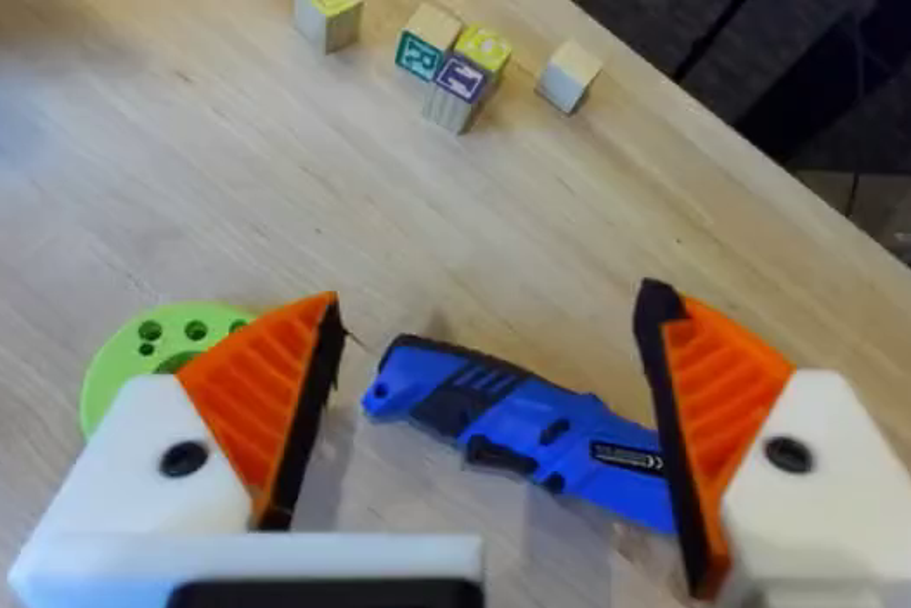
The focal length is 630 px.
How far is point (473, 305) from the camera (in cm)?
35.4
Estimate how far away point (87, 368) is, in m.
0.286
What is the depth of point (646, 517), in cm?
29.3
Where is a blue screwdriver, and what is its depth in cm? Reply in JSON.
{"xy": [515, 426], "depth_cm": 29.2}
